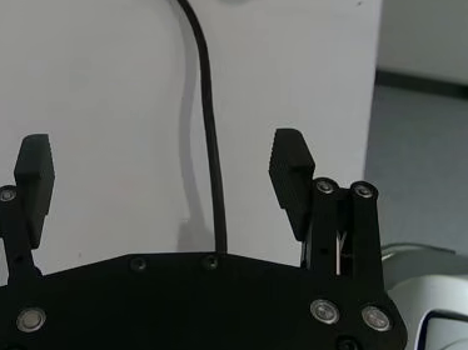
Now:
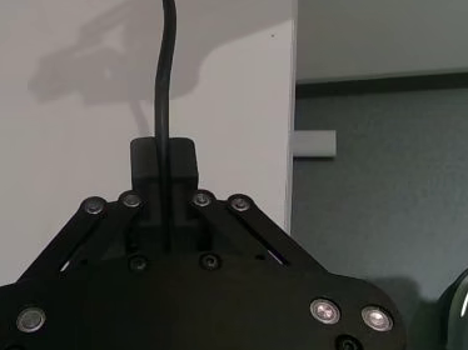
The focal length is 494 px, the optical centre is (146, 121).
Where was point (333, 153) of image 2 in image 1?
hidden
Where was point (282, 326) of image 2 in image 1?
on the gripper
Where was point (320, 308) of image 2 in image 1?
on the gripper
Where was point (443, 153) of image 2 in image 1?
[378, 145]
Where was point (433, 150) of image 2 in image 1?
[370, 141]
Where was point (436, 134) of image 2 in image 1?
[376, 127]
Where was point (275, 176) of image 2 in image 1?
[354, 150]
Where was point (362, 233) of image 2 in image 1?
hidden
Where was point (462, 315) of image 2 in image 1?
hidden
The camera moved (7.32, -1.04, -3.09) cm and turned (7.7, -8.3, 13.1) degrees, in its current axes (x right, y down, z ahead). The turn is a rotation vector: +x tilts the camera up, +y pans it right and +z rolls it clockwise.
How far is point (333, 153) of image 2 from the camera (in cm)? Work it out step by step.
In image 1: hidden, so can't triangulate
Depth by eye ≈ 132.8 cm
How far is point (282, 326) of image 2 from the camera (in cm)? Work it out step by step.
In image 1: it moves with the camera, so can't triangulate
Depth by eye ≈ 10.1 cm
